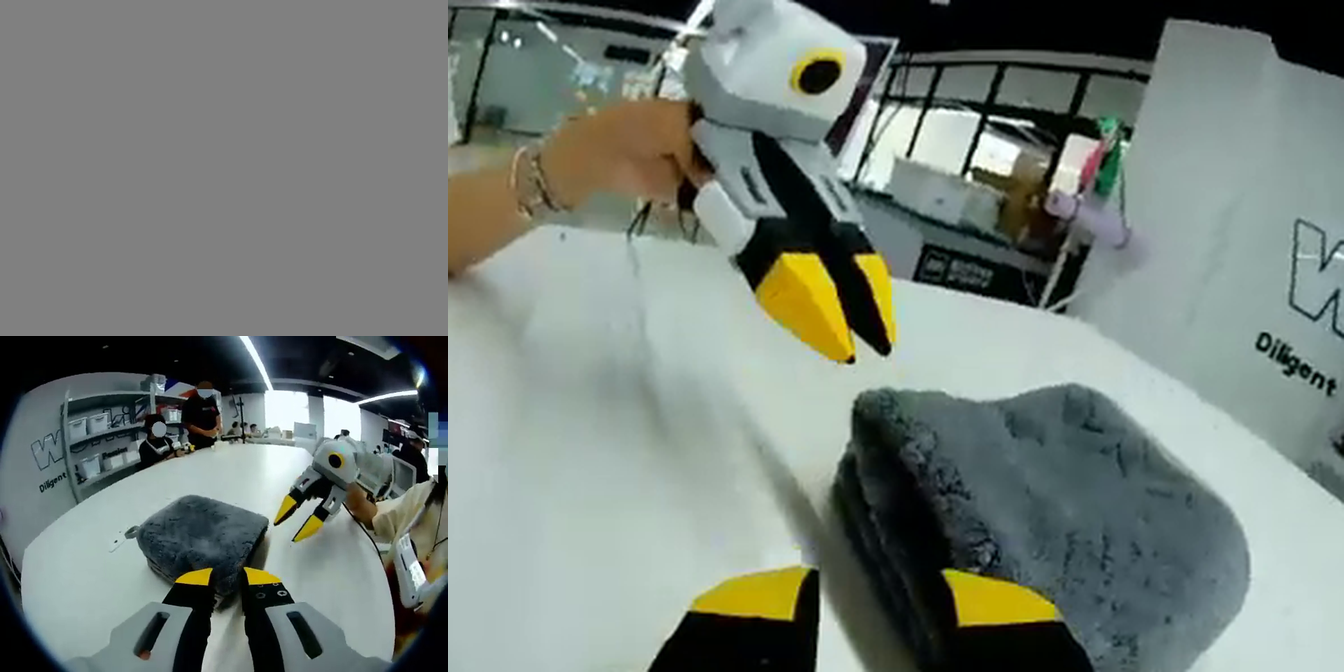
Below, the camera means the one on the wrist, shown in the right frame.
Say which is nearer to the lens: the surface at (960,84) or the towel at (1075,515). the towel at (1075,515)
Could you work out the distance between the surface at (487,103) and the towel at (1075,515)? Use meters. 7.43 metres
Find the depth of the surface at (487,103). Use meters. 4.04 metres
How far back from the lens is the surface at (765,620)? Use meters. 0.08 metres
